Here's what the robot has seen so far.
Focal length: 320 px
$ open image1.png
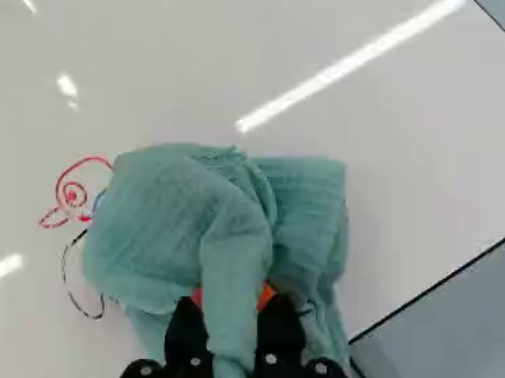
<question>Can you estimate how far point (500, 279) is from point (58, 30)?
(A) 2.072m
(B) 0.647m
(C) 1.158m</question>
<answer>C</answer>
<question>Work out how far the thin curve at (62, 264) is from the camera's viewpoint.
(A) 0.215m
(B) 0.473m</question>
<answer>A</answer>
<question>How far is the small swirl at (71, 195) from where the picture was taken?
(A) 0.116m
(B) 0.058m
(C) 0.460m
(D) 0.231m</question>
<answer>D</answer>
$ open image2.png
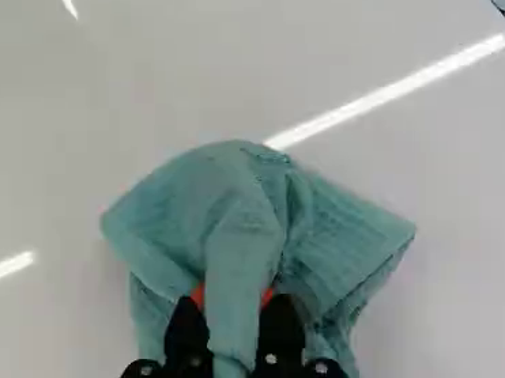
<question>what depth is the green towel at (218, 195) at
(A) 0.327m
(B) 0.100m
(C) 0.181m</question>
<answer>C</answer>
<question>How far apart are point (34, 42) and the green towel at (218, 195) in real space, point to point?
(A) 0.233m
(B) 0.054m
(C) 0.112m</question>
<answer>A</answer>
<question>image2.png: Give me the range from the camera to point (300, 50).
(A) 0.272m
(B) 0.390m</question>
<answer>A</answer>
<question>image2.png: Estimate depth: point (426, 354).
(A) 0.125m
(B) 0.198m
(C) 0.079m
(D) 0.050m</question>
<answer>B</answer>
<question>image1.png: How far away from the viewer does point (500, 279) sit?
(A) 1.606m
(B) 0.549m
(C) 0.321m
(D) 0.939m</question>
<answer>D</answer>
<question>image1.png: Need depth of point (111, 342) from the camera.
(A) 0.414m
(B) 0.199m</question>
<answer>B</answer>
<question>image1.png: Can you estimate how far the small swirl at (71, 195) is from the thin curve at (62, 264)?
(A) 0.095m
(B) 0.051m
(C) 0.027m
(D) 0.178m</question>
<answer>B</answer>
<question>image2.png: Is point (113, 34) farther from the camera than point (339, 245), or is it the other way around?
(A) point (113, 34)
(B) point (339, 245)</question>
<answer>A</answer>
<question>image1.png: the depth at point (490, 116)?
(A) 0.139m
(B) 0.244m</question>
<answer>B</answer>
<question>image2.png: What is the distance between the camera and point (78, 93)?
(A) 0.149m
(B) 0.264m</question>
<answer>B</answer>
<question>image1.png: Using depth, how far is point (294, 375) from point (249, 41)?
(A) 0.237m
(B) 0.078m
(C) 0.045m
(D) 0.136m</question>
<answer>A</answer>
